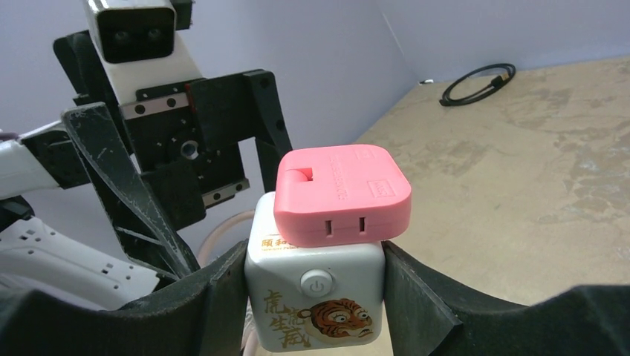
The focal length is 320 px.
When the point at 534,82 and the point at 437,213 are compared by distance to the camera, the closer is the point at 437,213.
The point at 449,312 appears at a camera distance of 6.7 cm.
Looking at the point at 6,108 and the point at 158,112, the camera sits closer to the point at 158,112.
